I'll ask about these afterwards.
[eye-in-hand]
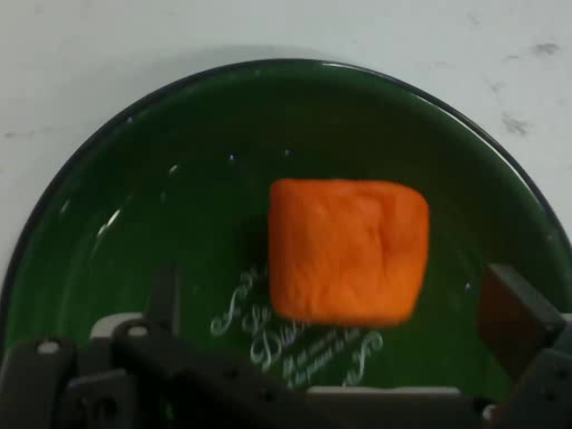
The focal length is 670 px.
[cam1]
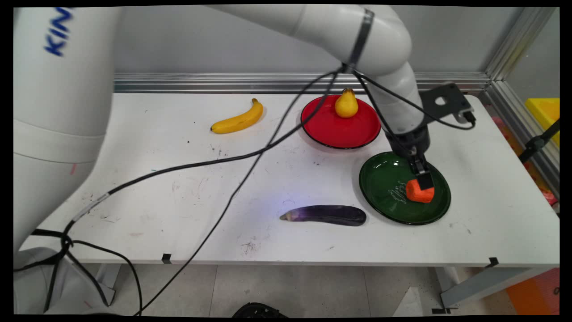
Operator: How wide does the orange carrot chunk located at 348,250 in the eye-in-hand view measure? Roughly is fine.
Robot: Looks like 6 centimeters.
